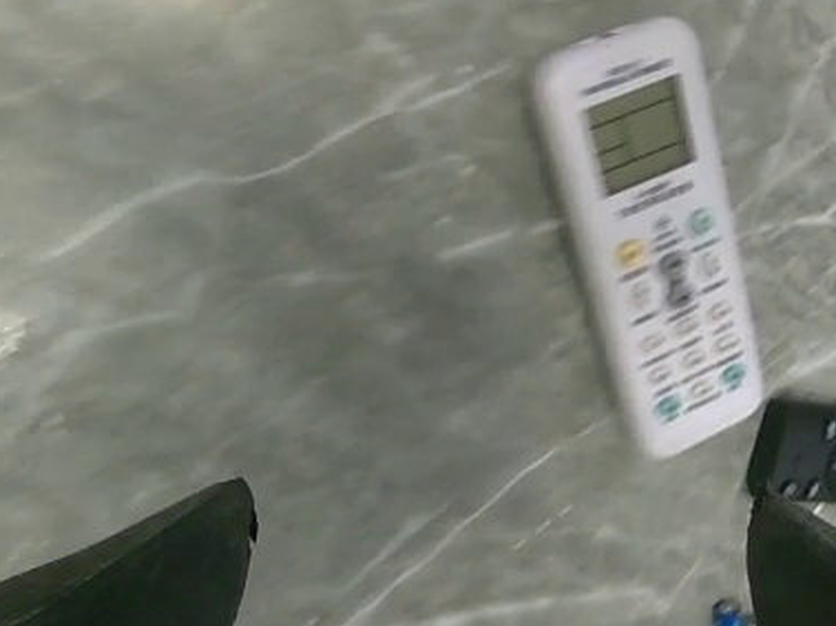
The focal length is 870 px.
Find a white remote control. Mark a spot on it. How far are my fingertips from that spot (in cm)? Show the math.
Where the fingertips would meet: pixel (497, 506), depth ≈ 14.9 cm
White remote control: pixel (620, 98), depth ≈ 23.9 cm
Ahead = object depth - fingertip depth = 23.9 - 14.9 = 9.0 cm
Right of the fingertips ≈ 3.0 cm
Down from the fingertips ≈ -10.2 cm
Total distance = √(ahead² + right² + down²) = √(9.0² + 3.0² + (-10.2)²) = 13.9 cm
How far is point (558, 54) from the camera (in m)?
0.23
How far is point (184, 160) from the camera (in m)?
0.22
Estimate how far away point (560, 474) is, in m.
0.30
